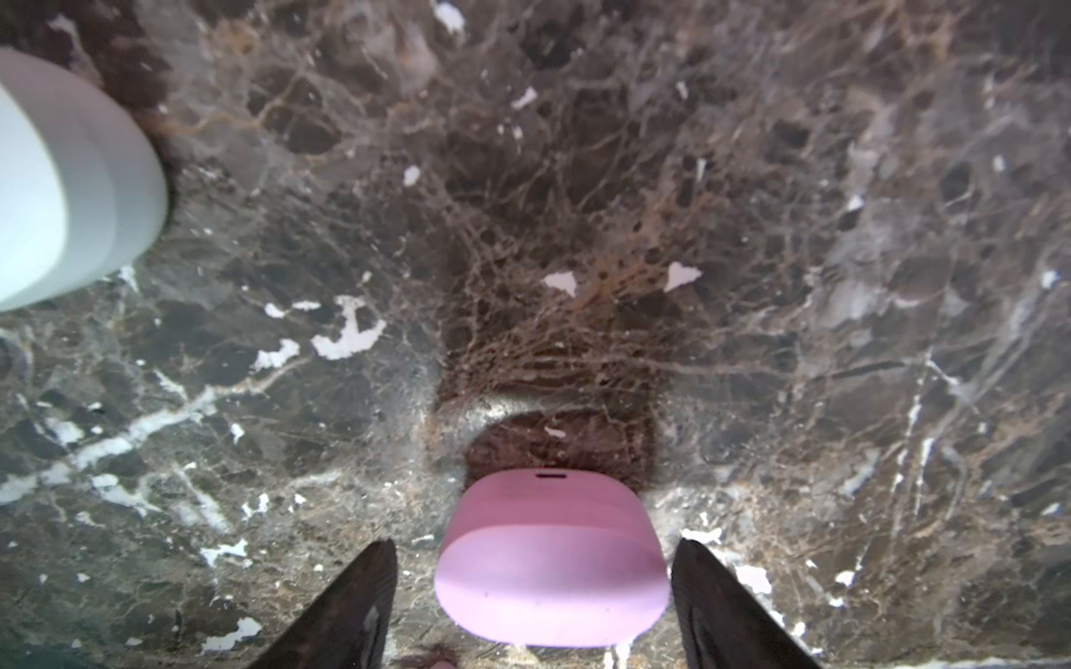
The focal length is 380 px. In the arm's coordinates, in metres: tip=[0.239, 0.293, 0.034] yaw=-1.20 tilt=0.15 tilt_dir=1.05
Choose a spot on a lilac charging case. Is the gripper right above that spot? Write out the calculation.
Lilac charging case: at (552, 565)
Spot straight below the gripper: (527, 561)
Offset right in the picture ~ 0.006 m
Offset up in the picture ~ 0.008 m
Picture right, in the arm's axes = (cos(yaw), sin(yaw)) = (cos(-1.20), sin(-1.20)) = (0.362, -0.932)
Picture up, in the arm's axes = (-sin(yaw), cos(yaw)) = (0.932, 0.362)
Move = offset right * picture right + offset up * picture up = 0.006 * (0.362, -0.932) + 0.008 * (0.932, 0.362) = (0.010, -0.003) m
Goal = tip + move = (0.239, 0.293) + (0.010, -0.003) = (0.249, 0.290) m
Length of the move = sqrt(0.010**2 + (-0.003)**2) = 0.010 m
Lined up (within 0.02 m)? 0.010 < 0.02, so yes
